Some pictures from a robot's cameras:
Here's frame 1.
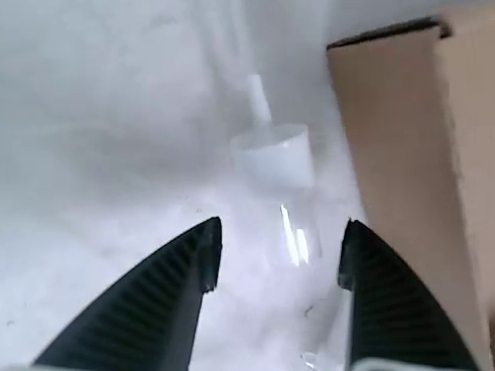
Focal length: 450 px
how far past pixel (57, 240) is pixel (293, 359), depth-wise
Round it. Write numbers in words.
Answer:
Three centimetres.
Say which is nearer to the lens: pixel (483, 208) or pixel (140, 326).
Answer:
Pixel (140, 326).
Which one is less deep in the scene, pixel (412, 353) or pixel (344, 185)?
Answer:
Pixel (412, 353).
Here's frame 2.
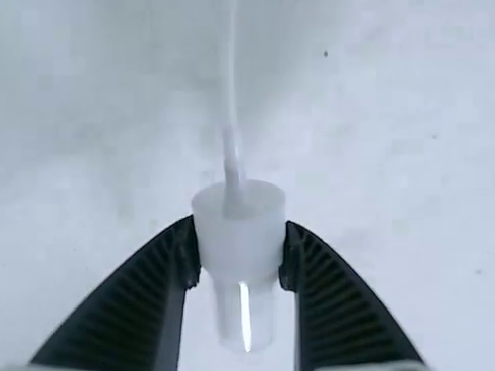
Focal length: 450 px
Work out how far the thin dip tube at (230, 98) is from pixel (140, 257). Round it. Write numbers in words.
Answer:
Seven centimetres.
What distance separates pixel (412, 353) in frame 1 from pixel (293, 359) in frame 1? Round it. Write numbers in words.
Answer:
Ten centimetres.
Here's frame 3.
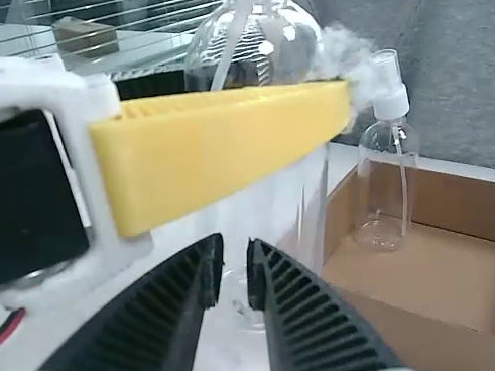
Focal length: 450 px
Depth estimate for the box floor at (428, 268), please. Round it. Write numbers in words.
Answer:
Thirty-three centimetres.
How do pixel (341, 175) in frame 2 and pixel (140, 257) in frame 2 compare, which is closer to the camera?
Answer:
Pixel (140, 257) in frame 2.
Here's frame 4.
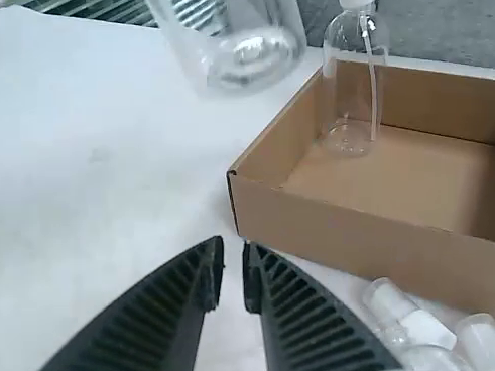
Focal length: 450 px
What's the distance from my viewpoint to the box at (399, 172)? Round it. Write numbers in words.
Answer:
Thirty-one centimetres.
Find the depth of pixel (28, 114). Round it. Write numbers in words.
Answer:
Forty-two centimetres.
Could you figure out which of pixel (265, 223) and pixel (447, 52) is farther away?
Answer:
Pixel (447, 52).
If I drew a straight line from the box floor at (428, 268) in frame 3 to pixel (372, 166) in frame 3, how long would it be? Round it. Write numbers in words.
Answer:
Nine centimetres.
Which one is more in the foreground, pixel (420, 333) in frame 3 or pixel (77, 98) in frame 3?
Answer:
Pixel (77, 98) in frame 3.
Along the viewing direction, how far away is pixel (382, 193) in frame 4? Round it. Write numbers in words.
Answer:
Twenty-nine centimetres.
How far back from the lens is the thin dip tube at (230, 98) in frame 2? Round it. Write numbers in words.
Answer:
Seventeen centimetres.
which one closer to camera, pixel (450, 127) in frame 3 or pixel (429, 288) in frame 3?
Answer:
Pixel (429, 288) in frame 3.
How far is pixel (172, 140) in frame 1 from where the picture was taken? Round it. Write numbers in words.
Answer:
Fifteen centimetres.
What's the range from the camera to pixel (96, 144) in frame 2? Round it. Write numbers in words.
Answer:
Seventeen centimetres.
